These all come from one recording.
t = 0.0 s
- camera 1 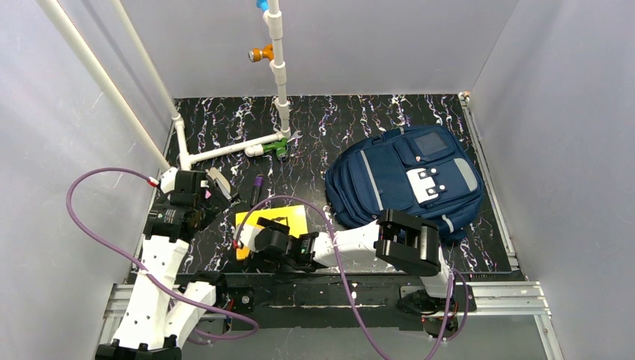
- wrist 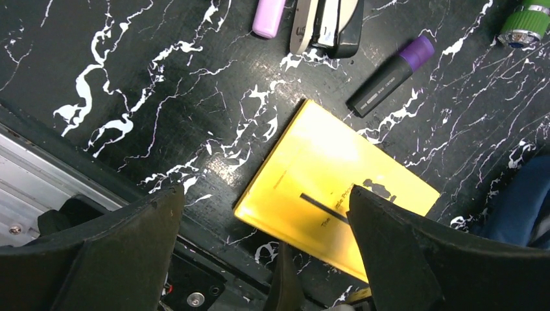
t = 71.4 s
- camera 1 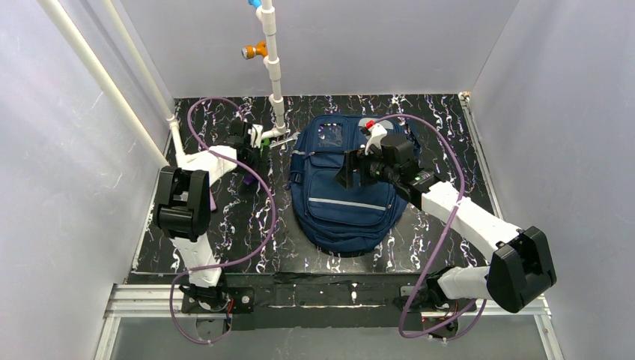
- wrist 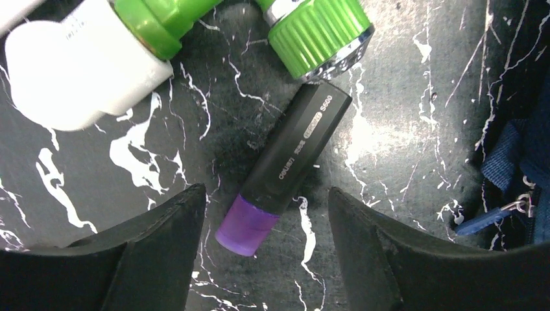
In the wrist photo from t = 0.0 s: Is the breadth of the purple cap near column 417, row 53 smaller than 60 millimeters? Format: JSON {"answer": true}
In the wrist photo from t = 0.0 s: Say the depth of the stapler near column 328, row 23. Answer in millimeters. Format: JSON {"answer_mm": 263}
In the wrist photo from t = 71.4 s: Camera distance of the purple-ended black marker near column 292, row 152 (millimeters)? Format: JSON {"answer_mm": 141}
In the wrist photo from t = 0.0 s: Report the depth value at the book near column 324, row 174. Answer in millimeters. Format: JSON {"answer_mm": 316}
